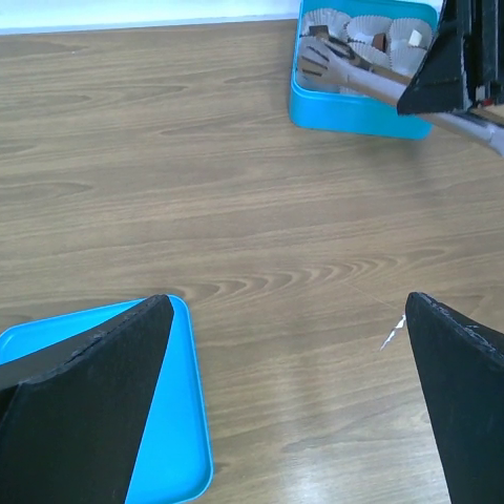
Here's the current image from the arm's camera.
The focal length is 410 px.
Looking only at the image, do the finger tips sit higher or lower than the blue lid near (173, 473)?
higher
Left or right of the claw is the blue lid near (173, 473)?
left
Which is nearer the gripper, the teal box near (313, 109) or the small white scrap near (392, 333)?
the small white scrap
